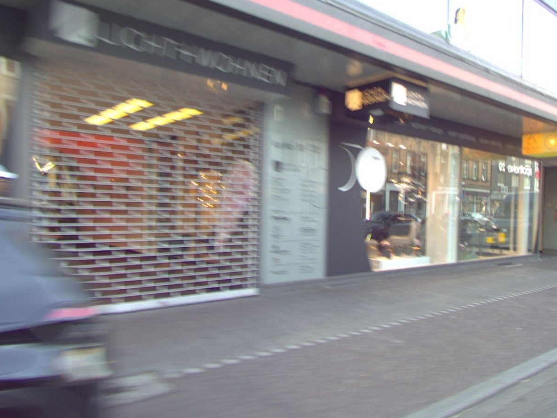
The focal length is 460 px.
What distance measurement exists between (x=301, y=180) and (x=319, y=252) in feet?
4.23

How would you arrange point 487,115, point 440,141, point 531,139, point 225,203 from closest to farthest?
point 225,203
point 487,115
point 440,141
point 531,139

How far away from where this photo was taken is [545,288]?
8721mm

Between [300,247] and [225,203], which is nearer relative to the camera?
[225,203]

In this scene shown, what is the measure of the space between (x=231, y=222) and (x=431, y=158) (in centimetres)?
611

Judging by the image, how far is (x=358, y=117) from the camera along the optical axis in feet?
27.8

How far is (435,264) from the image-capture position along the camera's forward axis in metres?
10.4

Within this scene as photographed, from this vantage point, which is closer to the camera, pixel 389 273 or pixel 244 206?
pixel 244 206

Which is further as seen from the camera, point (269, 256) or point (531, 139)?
point (531, 139)

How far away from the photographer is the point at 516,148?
1259 cm

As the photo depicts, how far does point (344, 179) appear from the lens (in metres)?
8.50

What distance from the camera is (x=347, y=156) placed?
8478 mm

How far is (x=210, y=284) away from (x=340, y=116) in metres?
3.71

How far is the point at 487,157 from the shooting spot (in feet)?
48.2

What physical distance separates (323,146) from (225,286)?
2895 mm

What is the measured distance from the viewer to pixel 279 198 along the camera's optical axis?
7560 millimetres

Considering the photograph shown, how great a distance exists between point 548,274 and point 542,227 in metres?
4.14

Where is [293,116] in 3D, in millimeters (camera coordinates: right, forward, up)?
(252, 7680, 1476)

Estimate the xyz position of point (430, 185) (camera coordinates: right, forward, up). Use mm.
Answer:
(3856, 11477, 575)

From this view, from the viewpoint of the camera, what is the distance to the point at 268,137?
7437mm

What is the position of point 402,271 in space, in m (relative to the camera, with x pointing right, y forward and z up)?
(2.64, 9.63, -1.28)

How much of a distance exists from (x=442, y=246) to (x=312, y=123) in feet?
17.4

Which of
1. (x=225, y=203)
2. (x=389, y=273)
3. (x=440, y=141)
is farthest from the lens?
(x=440, y=141)
